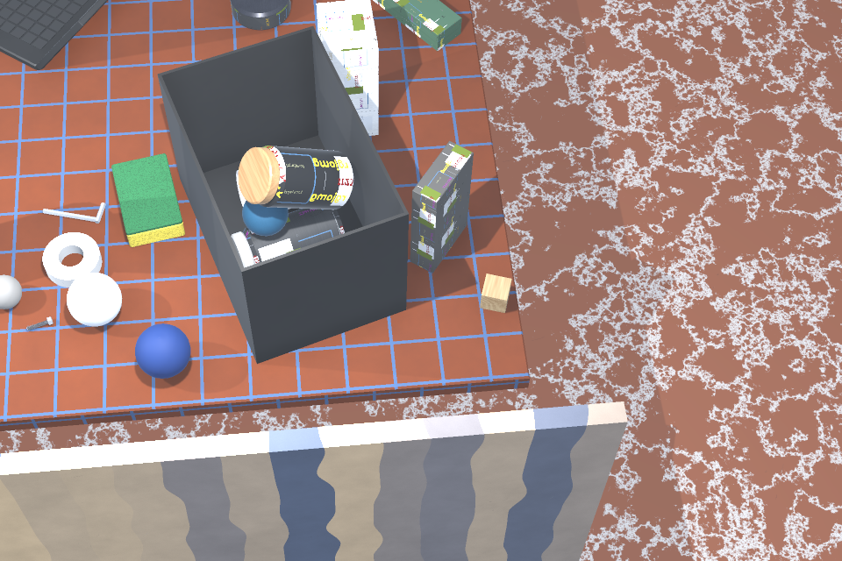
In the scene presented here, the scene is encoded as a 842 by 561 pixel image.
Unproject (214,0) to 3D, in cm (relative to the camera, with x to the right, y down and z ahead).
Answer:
(-29.9, -40.6, 203.7)

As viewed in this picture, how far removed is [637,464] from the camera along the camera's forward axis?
7.872ft

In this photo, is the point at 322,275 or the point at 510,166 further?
the point at 510,166

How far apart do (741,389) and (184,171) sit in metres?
1.158

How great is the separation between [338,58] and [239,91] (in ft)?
0.431

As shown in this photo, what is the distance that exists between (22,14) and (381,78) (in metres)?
0.520

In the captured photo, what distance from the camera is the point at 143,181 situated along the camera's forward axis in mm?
1830

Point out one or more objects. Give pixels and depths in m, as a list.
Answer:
- hex key [77, 216]: 1.835 m

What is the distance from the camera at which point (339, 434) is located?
4.010 feet

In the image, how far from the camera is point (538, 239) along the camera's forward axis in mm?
2627

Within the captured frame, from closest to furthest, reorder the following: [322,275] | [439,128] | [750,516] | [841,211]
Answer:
[322,275] < [439,128] < [750,516] < [841,211]

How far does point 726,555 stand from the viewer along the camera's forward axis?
2.320m

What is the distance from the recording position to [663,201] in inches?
105.44

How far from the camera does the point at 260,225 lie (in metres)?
1.716

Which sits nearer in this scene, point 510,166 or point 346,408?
point 346,408

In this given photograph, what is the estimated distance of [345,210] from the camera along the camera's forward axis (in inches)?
72.93

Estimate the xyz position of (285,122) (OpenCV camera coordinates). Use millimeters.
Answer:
(-179, -209, 1861)

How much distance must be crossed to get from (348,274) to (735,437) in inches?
40.89
